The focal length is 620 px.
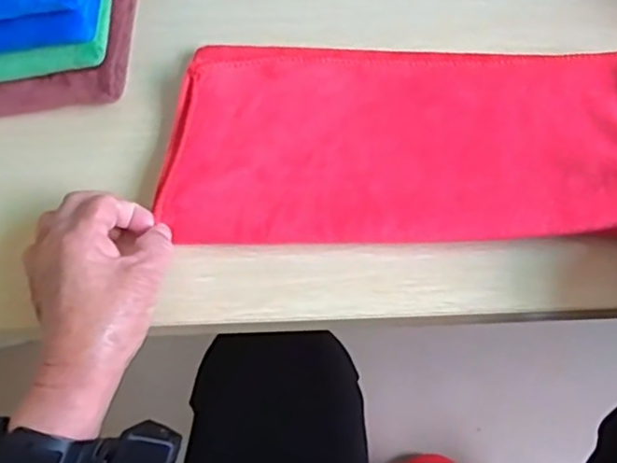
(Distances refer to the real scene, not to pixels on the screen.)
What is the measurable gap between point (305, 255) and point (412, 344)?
0.742 meters

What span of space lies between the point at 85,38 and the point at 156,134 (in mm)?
79

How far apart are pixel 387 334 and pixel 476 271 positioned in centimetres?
74.3

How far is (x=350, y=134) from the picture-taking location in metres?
0.443

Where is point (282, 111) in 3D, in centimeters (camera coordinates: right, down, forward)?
(-1.6, -8.8, 46.2)

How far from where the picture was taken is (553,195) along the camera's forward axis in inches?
14.82

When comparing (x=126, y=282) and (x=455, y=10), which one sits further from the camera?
(x=455, y=10)

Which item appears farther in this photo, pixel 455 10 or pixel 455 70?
pixel 455 10

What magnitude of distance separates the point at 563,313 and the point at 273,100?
25.5cm

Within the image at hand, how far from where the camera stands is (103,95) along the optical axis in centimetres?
48.9

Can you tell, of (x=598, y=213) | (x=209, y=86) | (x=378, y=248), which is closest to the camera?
(x=598, y=213)

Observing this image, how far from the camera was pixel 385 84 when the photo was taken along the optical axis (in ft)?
1.498

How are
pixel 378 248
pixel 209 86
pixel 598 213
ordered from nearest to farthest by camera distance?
1. pixel 598 213
2. pixel 378 248
3. pixel 209 86

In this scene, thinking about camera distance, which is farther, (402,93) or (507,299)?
(402,93)

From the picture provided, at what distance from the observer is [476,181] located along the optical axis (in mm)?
398

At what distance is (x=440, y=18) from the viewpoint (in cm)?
50.1

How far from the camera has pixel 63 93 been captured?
1.626ft

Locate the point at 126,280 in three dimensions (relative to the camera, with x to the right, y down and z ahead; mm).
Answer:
(-102, 28, 383)

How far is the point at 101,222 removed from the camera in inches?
15.65

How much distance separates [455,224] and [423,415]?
2.642 ft

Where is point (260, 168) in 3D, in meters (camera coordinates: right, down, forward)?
(-0.030, -0.044, 0.441)

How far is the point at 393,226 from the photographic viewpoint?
1.309 ft
